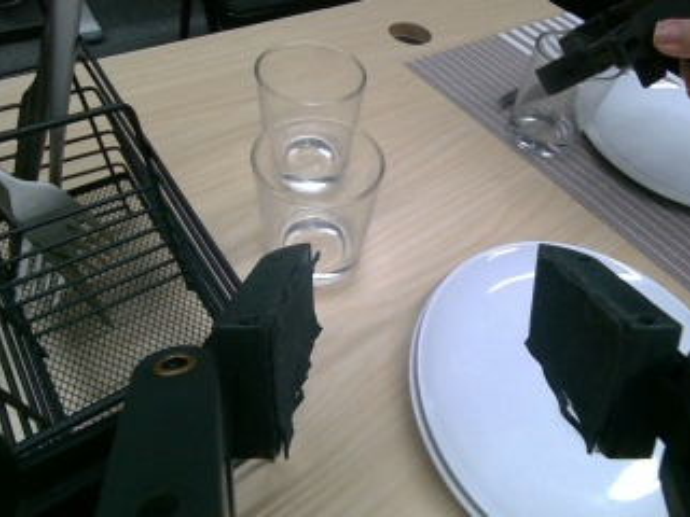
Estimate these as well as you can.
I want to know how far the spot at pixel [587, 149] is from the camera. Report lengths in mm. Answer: 426 mm
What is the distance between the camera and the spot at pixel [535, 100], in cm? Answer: 38.4 cm
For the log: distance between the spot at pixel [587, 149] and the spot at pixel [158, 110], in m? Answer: 0.387 m
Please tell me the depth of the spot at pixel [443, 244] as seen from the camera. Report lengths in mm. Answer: 341 mm
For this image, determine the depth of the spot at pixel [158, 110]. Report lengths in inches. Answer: 15.9 in
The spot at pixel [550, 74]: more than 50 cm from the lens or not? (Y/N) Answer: N
